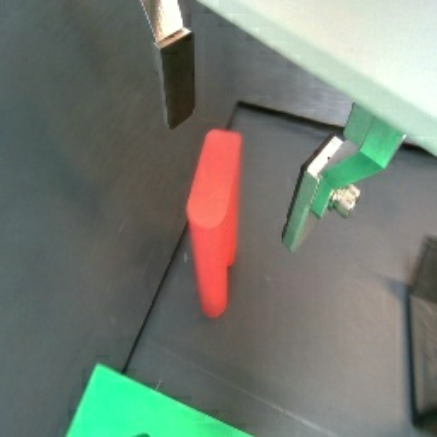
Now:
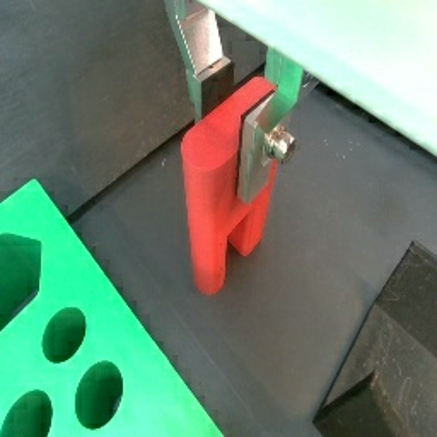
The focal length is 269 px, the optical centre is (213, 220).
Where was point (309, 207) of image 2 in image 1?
[328, 235]
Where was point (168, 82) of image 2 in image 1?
[168, 178]
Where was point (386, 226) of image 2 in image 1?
[388, 221]
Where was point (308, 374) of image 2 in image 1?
[391, 386]
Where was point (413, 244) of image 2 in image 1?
[431, 240]
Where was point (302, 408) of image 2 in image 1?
[401, 419]
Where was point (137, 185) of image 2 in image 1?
[172, 294]
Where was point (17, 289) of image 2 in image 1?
out of view
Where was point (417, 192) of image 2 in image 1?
[395, 180]
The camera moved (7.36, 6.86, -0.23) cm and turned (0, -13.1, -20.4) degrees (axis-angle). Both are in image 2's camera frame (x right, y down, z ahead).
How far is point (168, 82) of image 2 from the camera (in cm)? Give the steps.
Same point in image 1: (168, 178)
Lens distortion: small, but non-square pixels can throw off triangulation
Estimated depth: about 26.3 cm
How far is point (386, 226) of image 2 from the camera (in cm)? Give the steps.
Same point in image 1: (388, 221)
Lens distortion: small
With the camera's turn undone = (388, 221) rotated by (0, 13.1, 20.4) degrees = (477, 307)
Parallax in x = 477 - 386 = 91 px
Pixels from centre = 477 - 213 = 264 px
Depth = (focal length * move right - pixels from centre * move ahead) / parallax = (269 * 7.36 - 264 * (-0.23)) / 91 = (1979.84 - (-60.72)) / 91 = 2040.56 / 91 = 22.4 cm
